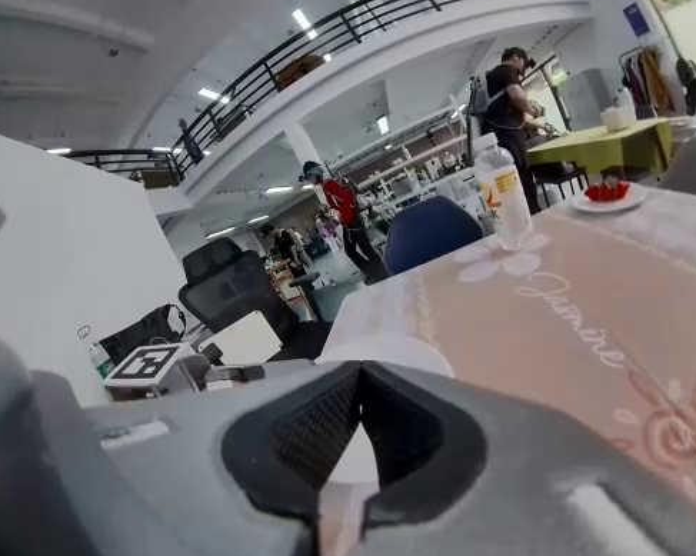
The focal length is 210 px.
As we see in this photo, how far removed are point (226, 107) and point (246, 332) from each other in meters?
3.68

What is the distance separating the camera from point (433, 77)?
237.9cm

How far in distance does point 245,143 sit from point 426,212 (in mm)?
3011

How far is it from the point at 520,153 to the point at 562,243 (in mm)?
1584

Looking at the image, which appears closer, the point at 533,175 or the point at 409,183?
the point at 533,175

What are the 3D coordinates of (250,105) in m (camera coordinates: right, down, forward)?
(-1.533, -2.572, 2.542)

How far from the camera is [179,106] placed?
2.86 meters

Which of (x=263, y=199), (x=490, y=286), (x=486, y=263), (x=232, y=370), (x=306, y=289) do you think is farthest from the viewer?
(x=263, y=199)

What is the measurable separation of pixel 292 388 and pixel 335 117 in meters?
3.77

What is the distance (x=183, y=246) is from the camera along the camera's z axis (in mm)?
3787

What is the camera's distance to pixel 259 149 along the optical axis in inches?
104.22

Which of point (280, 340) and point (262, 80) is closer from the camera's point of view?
point (280, 340)

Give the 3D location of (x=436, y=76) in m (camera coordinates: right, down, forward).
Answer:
(1.360, -3.115, 2.358)

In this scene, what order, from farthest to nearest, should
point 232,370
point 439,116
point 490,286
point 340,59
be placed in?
point 439,116 > point 340,59 > point 490,286 > point 232,370

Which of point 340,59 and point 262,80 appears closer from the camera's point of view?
point 340,59

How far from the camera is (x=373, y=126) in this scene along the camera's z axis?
3549 millimetres

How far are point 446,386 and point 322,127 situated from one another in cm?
385.8

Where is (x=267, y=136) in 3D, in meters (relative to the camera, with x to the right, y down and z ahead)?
(-1.130, -1.905, 2.510)

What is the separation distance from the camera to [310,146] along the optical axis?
8.206 feet

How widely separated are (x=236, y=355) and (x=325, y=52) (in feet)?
12.33

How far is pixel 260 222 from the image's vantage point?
4876 millimetres

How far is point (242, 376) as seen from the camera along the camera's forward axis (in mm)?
179

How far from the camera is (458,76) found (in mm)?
2455
